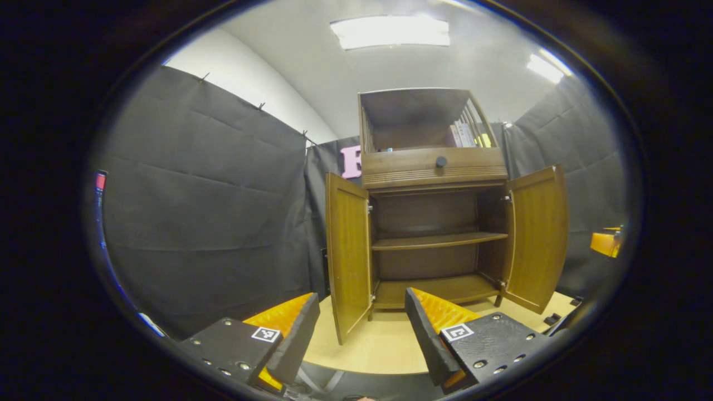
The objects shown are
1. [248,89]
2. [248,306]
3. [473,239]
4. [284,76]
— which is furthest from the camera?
[284,76]

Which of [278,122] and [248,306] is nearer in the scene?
[248,306]

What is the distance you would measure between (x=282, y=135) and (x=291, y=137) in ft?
0.419

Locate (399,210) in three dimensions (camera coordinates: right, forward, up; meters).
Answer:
(0.240, 0.961, -0.042)

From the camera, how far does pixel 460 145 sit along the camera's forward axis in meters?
0.778

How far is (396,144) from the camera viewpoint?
1.038 m

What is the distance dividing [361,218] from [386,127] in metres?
0.806

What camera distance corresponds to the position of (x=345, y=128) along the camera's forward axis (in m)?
3.140

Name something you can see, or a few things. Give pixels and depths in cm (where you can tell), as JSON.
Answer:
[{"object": "pale wooden table", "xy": [384, 351]}, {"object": "dark round knob", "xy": [441, 161], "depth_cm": 56.6}, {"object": "shoe cabinet", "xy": [434, 200], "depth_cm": 92.5}]

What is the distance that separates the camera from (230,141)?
0.855 metres

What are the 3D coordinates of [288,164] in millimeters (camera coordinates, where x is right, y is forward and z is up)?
(-578, 1410, 382)

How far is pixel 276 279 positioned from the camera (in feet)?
3.326

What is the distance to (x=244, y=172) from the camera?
96.2 cm

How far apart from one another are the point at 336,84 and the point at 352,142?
1345mm

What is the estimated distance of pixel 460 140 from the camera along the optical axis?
78.3cm

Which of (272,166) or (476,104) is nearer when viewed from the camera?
(476,104)

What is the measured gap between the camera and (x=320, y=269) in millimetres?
1321

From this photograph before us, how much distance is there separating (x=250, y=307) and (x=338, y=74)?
2.916 m
